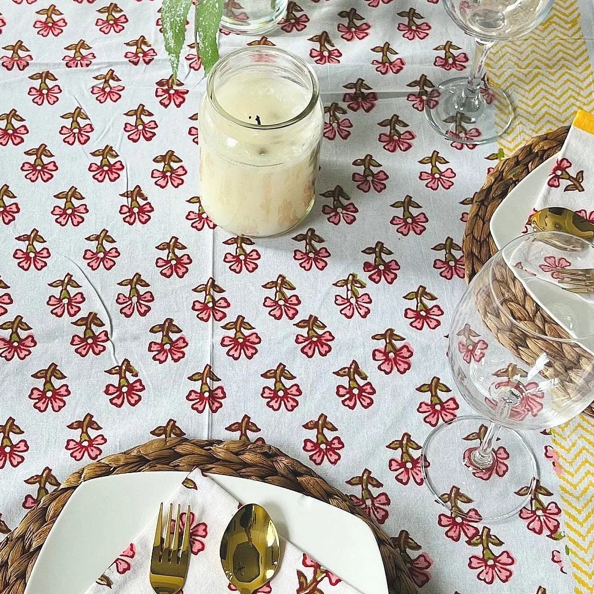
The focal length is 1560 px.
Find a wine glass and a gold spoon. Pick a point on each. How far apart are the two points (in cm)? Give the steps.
Wine glass: pixel (522, 368), depth ≈ 102.8 cm
Gold spoon: pixel (247, 577), depth ≈ 106.6 cm
Offset across the image ≈ 23.2 cm
Depth offset = 106.6 - 102.8 = 3.8 cm
Distance = sqrt(offset across the image^2 + depth offset^2) = sqrt(23.2^2 + 3.8^2) = 23.5 cm
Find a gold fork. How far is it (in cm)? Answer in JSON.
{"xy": [165, 587], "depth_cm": 106.2}
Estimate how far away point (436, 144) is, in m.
1.331
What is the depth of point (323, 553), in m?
1.082
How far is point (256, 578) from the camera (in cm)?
106.5
